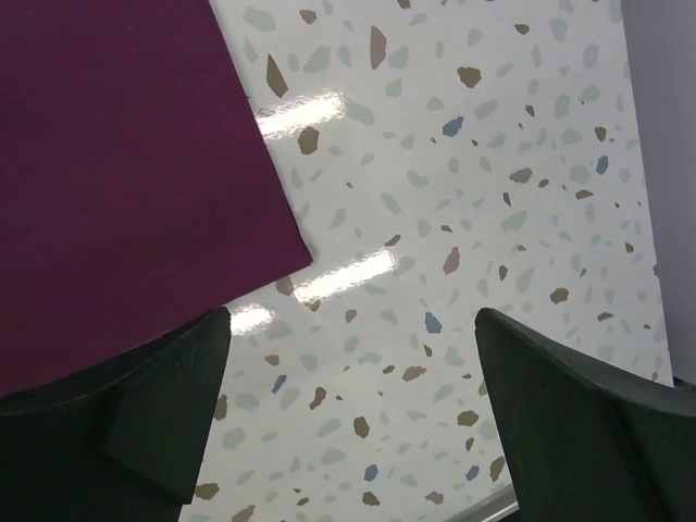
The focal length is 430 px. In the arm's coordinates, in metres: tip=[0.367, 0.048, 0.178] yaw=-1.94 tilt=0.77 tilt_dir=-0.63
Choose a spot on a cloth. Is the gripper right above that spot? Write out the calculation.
Cloth: at (132, 163)
Where the gripper would land: (298, 262)
Error right in the image ≈ -0.104 m
Error up in the image ≈ 0.066 m
Image right, in the arm's axes = (cos(yaw), sin(yaw)) = (cos(-1.94), sin(-1.94)) = (-0.361, -0.933)
Image up, in the arm's axes = (-sin(yaw), cos(yaw)) = (0.933, -0.361)
Move = error right × image right + error up × image up = -0.104 × (-0.361, -0.933) + 0.066 × (0.933, -0.361) = (0.099, 0.073) m
New position = tip + move = (0.367, 0.048) + (0.099, 0.073) = (0.466, 0.121) m
Length of the move = √(0.099² + 0.073²) = 0.123 m
Lined up (within 0.02 m)? 0.123 ≥ 0.02, so no
